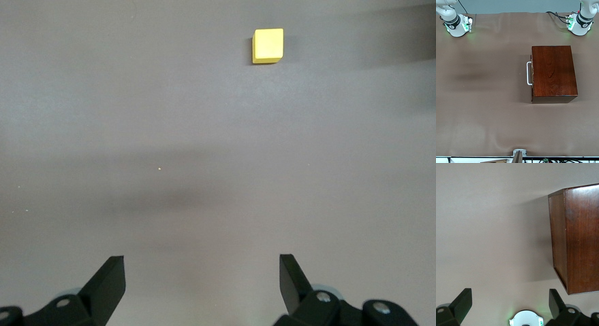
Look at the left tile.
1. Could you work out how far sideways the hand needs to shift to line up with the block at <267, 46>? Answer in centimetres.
Right: 9.8 centimetres.
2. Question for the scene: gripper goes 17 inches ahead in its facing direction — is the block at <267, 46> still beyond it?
No.
